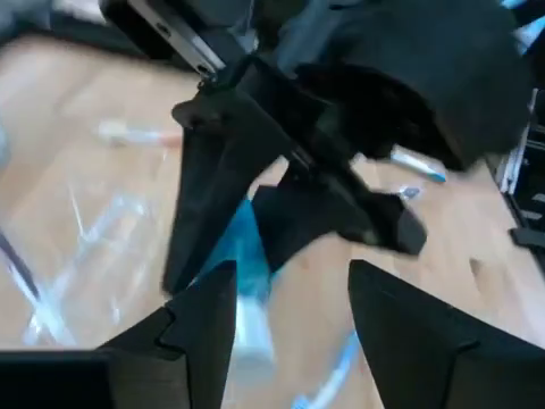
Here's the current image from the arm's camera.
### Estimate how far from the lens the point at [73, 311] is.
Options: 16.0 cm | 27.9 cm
27.9 cm

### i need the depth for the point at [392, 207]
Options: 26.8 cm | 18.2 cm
18.2 cm

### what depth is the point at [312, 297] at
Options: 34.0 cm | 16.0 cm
34.0 cm

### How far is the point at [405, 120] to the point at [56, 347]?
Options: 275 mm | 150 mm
275 mm

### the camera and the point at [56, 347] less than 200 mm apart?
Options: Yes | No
No

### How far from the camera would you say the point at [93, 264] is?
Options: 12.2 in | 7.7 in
12.2 in

